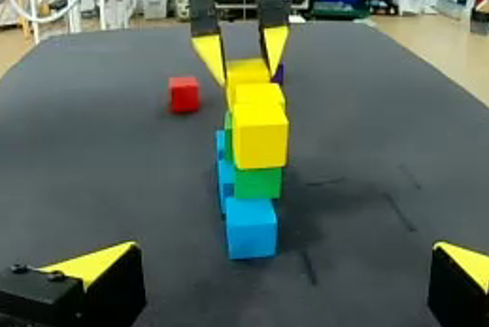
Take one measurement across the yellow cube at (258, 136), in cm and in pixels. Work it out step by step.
True span ~ 3.1 cm
Edge pixels: (233, 136), (287, 136)
Apparent span = 287 - 233 = 54 px
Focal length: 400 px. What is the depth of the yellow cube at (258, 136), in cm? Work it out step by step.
Depth = focal length * true span / apparent span = 400 * 3.1 / 54 = 23.0 cm
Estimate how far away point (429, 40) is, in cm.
360.5
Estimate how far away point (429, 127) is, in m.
0.423
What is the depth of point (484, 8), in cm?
413.6
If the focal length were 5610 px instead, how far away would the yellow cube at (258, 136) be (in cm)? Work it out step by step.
Depth = focal length * true span / apparent span = 5610 * 3.1 / 54 = 322.1 cm
